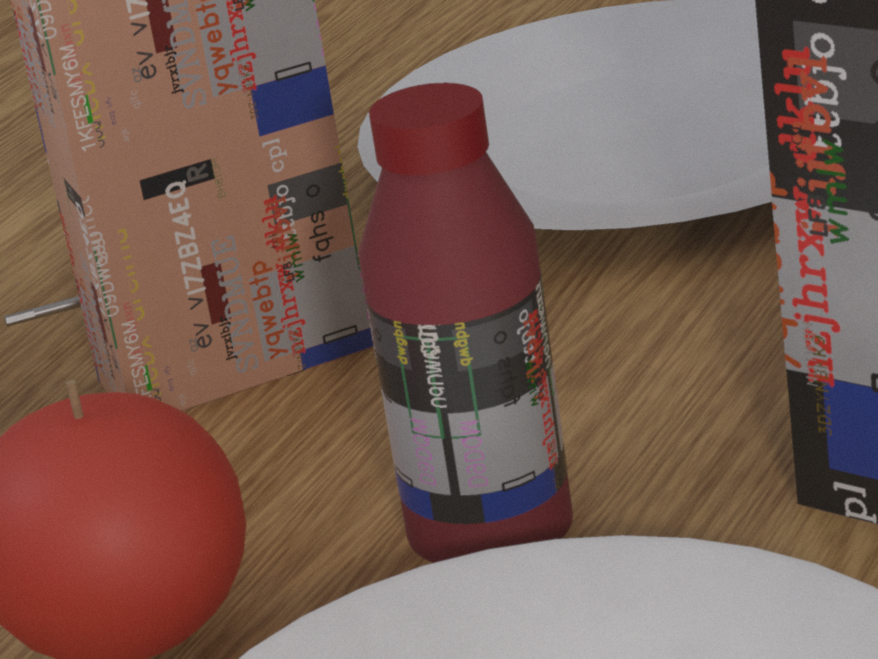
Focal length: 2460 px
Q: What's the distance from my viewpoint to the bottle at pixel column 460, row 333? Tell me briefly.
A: It's about 644 millimeters away.
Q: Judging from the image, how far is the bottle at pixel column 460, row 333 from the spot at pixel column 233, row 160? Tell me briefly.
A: Approximately 142 millimeters.
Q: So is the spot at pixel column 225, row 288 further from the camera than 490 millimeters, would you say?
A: yes
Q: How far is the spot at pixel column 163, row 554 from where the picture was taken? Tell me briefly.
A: Roughly 626 millimeters from the viewpoint.
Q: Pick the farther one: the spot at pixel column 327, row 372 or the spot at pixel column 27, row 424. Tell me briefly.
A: The more distant is the spot at pixel column 327, row 372.
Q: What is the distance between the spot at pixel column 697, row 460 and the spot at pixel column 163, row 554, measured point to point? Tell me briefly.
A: Straight line: 170 millimeters.
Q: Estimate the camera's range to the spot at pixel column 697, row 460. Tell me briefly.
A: Looks like 713 millimeters.
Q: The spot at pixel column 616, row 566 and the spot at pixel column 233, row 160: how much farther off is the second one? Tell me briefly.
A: Approximately 124 millimeters.
